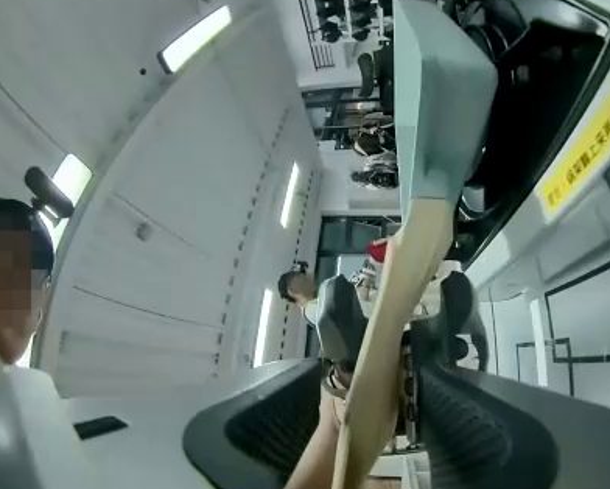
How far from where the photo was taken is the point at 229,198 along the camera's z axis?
3.03 m

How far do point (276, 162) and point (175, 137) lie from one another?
1.97 meters

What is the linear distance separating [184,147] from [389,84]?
2.00 metres

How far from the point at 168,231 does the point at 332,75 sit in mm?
6740

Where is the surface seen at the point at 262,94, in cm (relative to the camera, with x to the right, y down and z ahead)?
(-77.6, -235.1, 345.7)

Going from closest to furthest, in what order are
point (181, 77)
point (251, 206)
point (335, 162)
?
1. point (181, 77)
2. point (251, 206)
3. point (335, 162)

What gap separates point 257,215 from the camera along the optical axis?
348.4 cm

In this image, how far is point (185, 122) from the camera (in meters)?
2.23

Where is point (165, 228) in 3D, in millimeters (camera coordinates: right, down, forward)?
(-1296, -149, 2139)

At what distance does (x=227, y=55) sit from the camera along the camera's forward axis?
2.57m

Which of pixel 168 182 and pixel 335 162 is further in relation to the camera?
pixel 335 162

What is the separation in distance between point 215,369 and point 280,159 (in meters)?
3.28

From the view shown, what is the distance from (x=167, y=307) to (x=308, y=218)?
10.343 ft

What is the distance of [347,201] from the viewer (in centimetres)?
476.0

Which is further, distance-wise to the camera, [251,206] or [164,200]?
[251,206]

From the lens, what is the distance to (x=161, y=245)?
2094 millimetres

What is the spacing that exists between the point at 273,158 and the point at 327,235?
1850 mm

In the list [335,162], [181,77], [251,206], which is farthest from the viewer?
[335,162]

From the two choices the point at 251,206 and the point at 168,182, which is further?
the point at 251,206

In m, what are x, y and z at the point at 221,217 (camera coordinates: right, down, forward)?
(-1.020, -0.327, 2.911)

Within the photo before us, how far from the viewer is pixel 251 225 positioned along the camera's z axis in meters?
3.45

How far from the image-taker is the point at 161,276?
6.851ft

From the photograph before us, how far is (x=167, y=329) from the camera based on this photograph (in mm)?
2096
